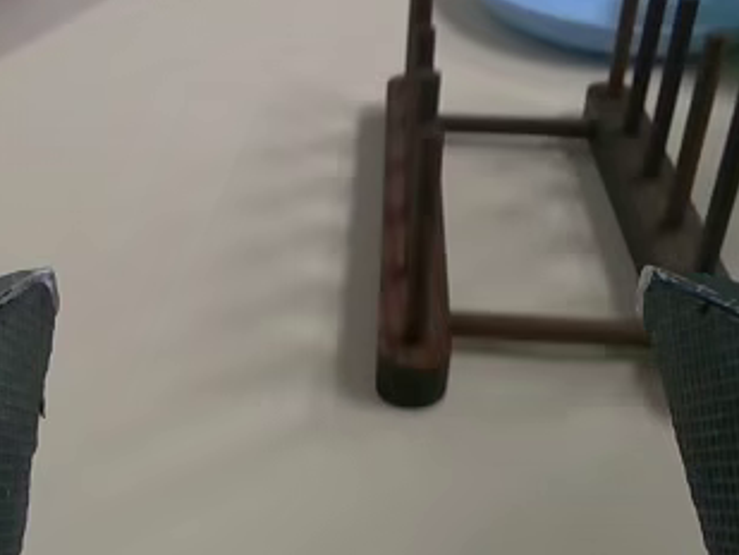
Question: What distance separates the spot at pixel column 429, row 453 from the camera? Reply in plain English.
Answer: The z-distance from the camera to the spot at pixel column 429, row 453 is 29.8cm.

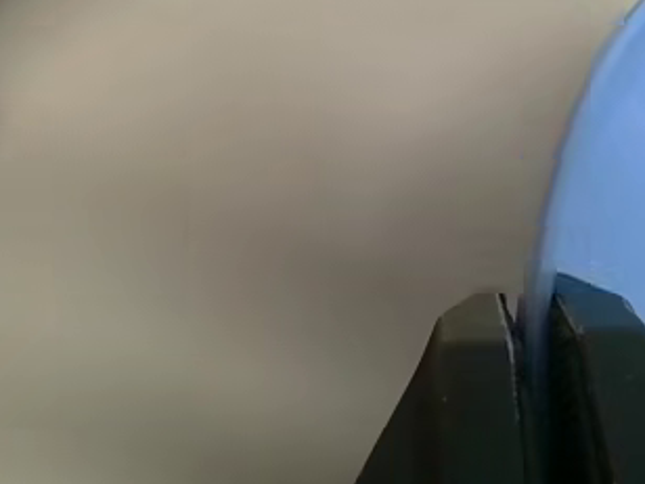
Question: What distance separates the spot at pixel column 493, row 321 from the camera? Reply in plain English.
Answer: The z-distance from the camera to the spot at pixel column 493, row 321 is 7.9cm.

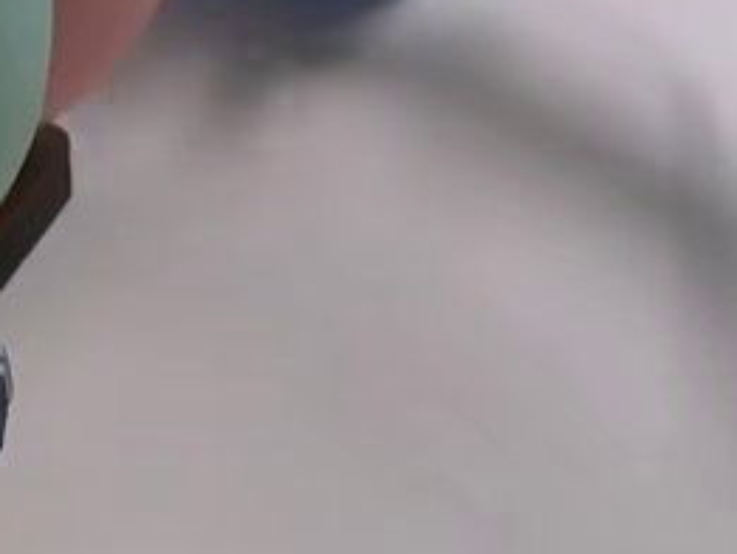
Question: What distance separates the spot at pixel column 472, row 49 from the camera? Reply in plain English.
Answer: The z-distance from the camera to the spot at pixel column 472, row 49 is 44.1cm.

